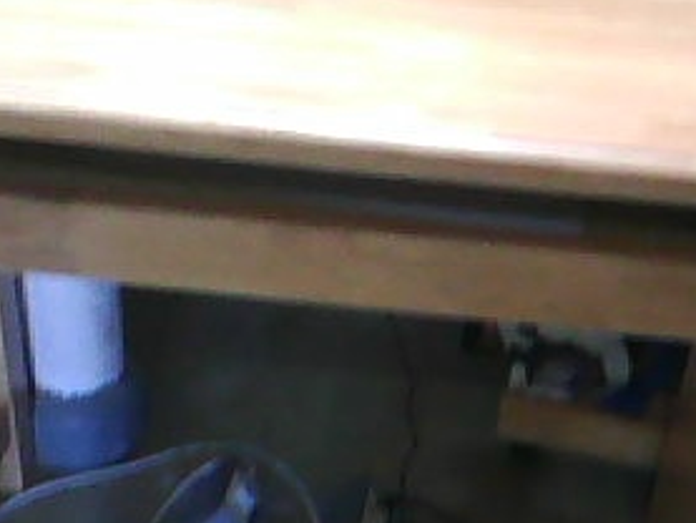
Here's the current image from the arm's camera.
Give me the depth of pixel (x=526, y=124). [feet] 2.1 feet
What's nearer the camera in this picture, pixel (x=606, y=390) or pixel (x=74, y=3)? pixel (x=74, y=3)
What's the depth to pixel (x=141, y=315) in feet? 6.0 feet
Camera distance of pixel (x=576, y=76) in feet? 2.3 feet
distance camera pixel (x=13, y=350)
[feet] 4.7 feet
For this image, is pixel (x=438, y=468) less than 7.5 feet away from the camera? yes
